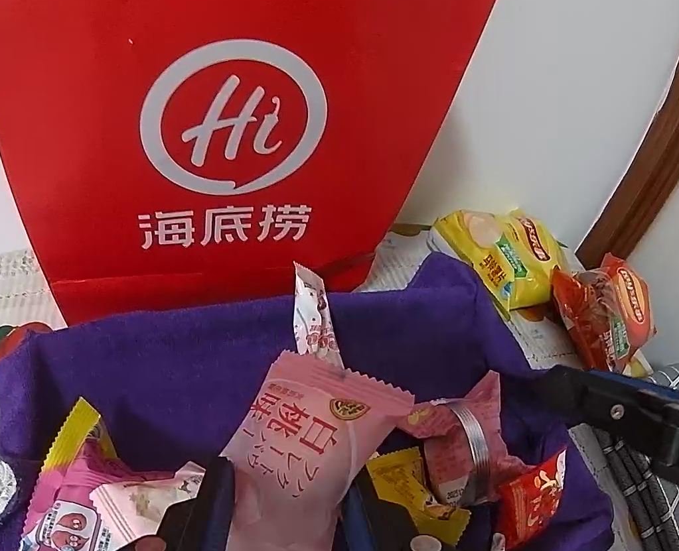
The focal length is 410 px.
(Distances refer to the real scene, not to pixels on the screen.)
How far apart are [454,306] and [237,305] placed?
0.16 m

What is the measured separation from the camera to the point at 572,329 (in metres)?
0.35

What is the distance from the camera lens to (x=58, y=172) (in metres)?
0.15

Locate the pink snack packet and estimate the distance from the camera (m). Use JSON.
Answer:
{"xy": [304, 469], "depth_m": 0.102}

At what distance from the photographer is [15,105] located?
0.12m

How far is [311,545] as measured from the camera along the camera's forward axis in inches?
3.79

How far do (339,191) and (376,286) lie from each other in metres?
0.14

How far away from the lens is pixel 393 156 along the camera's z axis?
21.9 cm

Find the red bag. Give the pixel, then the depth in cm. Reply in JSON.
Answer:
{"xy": [226, 105], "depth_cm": 16.2}

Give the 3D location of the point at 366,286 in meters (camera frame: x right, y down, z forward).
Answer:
(0.022, 0.009, 0.347)

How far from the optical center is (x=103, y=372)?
0.20 m

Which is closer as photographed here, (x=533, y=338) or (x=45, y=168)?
(x=45, y=168)

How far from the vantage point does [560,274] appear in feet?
1.21

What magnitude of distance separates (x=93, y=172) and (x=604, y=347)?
414 millimetres

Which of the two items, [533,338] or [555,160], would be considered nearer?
[533,338]

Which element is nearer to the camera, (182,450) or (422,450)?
(182,450)

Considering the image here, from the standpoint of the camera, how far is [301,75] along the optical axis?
0.534ft

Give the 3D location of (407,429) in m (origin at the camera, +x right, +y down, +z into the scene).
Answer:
(0.042, 0.089, 0.227)

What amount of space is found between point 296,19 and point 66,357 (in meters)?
0.21
